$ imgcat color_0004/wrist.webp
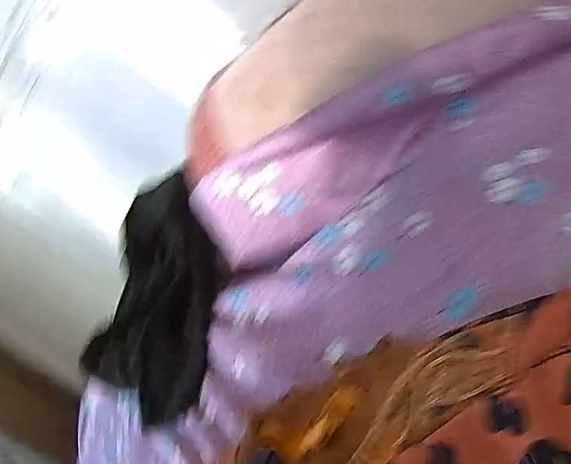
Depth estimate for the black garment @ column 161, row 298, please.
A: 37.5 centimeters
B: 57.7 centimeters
B

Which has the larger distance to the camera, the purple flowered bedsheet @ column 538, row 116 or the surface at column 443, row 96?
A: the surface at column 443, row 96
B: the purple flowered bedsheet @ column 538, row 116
A

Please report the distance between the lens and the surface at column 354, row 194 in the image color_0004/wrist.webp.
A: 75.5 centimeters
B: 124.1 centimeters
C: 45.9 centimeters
C

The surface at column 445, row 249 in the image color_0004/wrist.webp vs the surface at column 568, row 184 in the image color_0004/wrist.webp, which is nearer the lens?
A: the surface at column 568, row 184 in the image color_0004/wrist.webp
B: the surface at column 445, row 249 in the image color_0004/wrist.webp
A

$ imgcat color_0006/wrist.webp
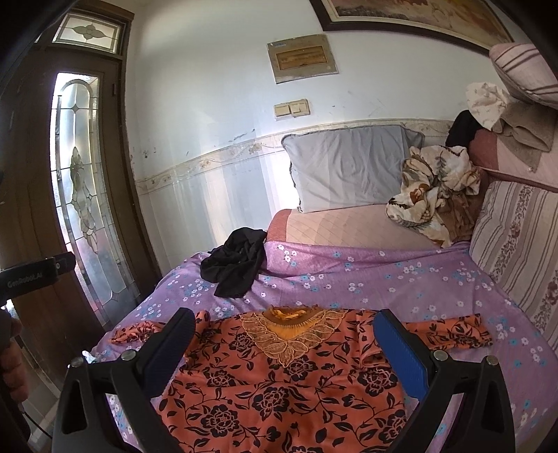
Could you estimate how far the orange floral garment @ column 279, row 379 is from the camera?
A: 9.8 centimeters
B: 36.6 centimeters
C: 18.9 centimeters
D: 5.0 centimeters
B

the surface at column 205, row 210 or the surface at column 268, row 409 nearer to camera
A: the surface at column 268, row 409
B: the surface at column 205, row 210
A

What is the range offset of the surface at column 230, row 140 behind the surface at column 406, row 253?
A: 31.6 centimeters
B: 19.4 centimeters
A

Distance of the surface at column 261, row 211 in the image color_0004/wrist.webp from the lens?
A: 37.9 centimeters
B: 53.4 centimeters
B

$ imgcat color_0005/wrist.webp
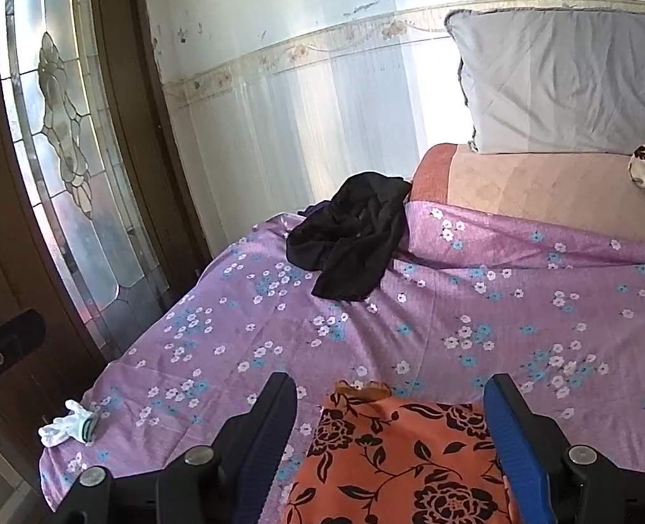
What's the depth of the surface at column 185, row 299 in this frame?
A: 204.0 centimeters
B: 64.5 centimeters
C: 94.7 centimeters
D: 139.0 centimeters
C

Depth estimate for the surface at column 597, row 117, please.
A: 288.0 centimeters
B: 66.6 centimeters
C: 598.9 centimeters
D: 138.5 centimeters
B

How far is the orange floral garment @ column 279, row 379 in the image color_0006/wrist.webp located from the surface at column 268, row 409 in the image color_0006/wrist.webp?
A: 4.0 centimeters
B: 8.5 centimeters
B

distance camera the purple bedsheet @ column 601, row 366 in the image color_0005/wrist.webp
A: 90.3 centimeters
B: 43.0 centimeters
B

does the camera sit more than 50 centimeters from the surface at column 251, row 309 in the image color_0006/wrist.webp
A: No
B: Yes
B

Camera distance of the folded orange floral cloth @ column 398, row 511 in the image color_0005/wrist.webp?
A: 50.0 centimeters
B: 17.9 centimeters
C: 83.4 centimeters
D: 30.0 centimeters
D

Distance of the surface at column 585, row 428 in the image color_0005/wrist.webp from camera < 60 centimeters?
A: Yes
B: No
A

